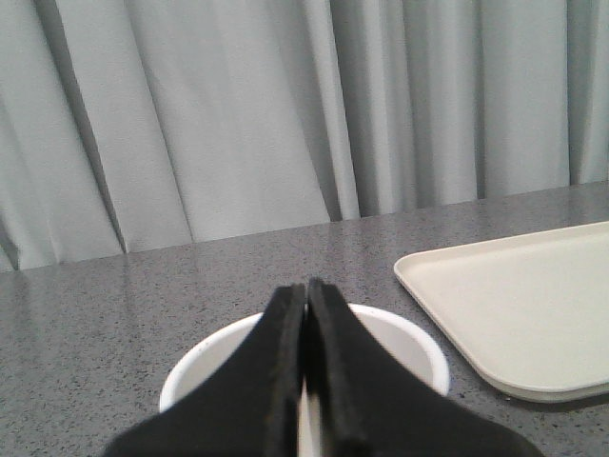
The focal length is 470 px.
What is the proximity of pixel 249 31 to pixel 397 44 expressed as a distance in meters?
0.20

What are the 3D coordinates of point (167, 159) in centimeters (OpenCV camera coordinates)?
(-18.0, -6.3, 61.2)

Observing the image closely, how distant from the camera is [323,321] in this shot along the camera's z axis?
9.8 cm

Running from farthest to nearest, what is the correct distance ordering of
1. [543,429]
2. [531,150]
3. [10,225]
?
[531,150], [10,225], [543,429]

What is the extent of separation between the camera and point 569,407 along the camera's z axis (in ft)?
0.81

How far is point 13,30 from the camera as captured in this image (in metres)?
0.54

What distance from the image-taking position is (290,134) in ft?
2.05

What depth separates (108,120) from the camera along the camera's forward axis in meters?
0.57

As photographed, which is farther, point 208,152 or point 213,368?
point 208,152

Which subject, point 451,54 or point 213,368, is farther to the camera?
point 451,54

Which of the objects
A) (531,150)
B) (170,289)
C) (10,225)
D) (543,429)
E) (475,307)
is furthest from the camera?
(531,150)

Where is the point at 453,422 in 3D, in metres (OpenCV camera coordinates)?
(0.020, 0.029, 0.063)

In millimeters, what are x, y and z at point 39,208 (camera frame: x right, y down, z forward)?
(-340, 2, 602)

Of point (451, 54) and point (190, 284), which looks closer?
point (190, 284)

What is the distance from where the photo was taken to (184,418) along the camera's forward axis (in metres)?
0.06

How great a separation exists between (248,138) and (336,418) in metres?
0.57

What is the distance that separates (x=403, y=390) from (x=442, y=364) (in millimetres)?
103

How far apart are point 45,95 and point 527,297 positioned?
0.56 meters

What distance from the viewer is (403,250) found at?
0.51 metres

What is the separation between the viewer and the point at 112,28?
555mm

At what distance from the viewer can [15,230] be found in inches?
24.01

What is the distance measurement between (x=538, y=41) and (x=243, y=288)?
51.2 centimetres

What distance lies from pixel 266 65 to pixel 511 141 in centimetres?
36.6
